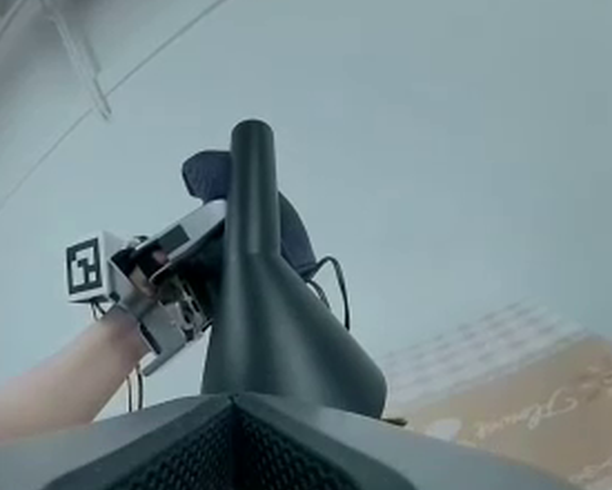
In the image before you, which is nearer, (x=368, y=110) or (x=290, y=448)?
(x=290, y=448)

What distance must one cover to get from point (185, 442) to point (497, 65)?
4.011 feet

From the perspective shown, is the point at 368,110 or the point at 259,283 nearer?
the point at 259,283

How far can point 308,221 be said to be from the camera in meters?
1.096

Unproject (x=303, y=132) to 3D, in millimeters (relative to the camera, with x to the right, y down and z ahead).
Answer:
(0, -372, 1086)

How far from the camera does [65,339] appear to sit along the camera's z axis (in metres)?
1.401

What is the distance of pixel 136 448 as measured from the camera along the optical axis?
0.070 metres

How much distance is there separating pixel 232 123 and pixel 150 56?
549 mm

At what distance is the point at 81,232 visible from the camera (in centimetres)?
134.8

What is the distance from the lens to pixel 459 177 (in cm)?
98.0

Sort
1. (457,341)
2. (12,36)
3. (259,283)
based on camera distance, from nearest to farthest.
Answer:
(259,283) < (457,341) < (12,36)

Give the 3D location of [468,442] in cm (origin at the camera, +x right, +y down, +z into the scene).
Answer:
(26.9, 31.1, 49.2)

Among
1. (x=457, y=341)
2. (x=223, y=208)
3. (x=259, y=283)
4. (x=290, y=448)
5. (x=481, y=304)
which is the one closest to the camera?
(x=290, y=448)

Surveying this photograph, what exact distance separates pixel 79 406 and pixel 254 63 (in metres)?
1.184

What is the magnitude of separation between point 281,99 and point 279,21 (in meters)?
0.312

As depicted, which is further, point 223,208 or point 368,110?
point 368,110

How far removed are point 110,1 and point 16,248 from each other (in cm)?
148.4

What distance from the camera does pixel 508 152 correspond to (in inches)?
37.12

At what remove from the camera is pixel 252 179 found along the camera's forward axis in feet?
0.926

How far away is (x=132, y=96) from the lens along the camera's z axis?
49.15 inches

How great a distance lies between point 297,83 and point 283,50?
0.144 m

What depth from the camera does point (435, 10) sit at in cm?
96.3

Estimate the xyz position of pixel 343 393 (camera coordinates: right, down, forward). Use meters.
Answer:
(0.022, 0.077, 0.172)
